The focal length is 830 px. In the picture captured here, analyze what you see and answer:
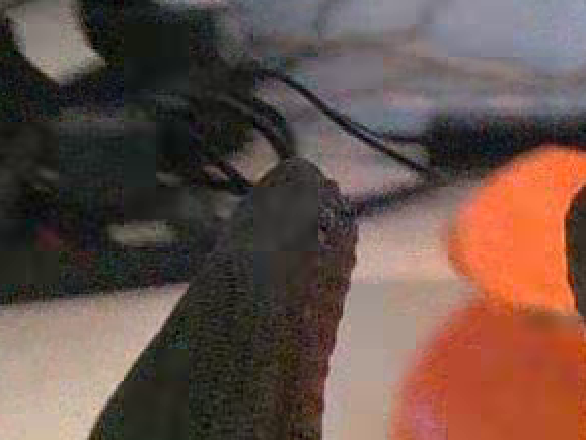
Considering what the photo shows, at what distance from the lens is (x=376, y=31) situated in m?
0.61

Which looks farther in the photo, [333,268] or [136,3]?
[136,3]

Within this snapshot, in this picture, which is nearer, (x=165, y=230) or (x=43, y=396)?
(x=43, y=396)

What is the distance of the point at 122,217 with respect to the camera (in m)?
0.40

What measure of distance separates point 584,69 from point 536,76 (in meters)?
0.03

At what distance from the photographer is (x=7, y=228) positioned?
38.8 centimetres

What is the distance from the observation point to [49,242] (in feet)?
1.27

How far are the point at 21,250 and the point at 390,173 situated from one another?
249 millimetres

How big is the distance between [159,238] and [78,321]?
0.05 metres

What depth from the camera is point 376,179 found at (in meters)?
0.54

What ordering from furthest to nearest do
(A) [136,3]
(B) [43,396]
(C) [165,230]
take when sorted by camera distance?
(A) [136,3] → (C) [165,230] → (B) [43,396]

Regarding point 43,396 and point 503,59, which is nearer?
point 43,396

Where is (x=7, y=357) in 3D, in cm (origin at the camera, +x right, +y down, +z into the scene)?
(-11.0, 5.3, 34.1)

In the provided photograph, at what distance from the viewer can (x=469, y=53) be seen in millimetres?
589

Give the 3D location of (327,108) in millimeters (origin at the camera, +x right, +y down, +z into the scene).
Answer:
(26, -81, 595)

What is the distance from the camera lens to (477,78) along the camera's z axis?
0.58 meters

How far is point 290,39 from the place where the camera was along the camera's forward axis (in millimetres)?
636

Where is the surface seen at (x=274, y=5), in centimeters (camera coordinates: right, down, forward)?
(-1.4, -16.8, 63.8)

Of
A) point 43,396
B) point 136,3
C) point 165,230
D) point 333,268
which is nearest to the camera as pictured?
point 333,268

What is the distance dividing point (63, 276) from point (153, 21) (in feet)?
0.77

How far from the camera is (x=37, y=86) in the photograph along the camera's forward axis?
0.55 meters

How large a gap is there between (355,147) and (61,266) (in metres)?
0.27
